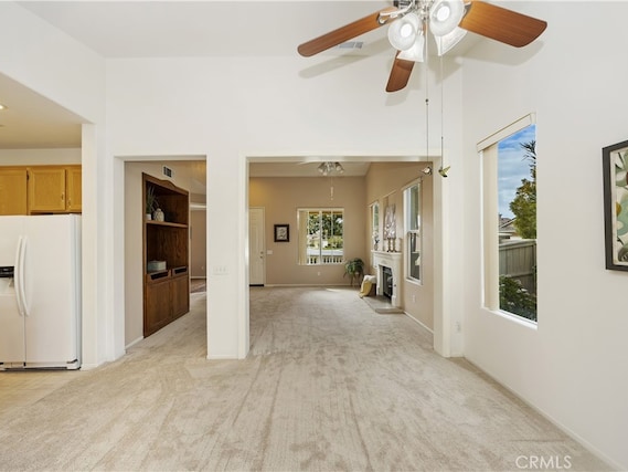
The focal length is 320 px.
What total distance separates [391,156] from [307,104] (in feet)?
3.54

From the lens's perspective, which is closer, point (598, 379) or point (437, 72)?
point (598, 379)

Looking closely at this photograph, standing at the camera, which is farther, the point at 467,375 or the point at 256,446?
the point at 467,375

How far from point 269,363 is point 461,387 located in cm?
183

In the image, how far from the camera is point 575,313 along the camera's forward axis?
205 centimetres

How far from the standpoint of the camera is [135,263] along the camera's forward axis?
407 cm

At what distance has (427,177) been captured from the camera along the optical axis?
4.52m

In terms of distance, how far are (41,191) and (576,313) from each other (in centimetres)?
525

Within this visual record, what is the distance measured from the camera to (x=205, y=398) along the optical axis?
8.52 ft

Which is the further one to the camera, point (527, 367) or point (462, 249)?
point (462, 249)

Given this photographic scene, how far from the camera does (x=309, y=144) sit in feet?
11.4

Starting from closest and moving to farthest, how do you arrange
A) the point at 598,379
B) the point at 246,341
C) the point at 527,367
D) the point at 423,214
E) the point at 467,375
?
the point at 598,379 → the point at 527,367 → the point at 467,375 → the point at 246,341 → the point at 423,214

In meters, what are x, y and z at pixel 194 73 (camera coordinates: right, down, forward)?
(-1.30, -1.77, 3.47)

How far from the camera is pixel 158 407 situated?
2460 millimetres

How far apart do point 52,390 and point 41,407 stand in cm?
33

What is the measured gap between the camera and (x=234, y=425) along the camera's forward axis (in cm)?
223

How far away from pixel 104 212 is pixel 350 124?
9.31ft

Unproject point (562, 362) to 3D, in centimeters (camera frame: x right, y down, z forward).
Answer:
(165, 84, 216)

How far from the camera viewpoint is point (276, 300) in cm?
697

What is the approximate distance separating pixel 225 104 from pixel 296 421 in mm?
3131

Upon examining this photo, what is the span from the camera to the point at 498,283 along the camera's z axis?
9.93ft

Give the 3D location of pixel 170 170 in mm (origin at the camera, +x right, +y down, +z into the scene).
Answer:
(-2301, -1046, 5090)

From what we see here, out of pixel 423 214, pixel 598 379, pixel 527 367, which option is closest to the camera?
pixel 598 379
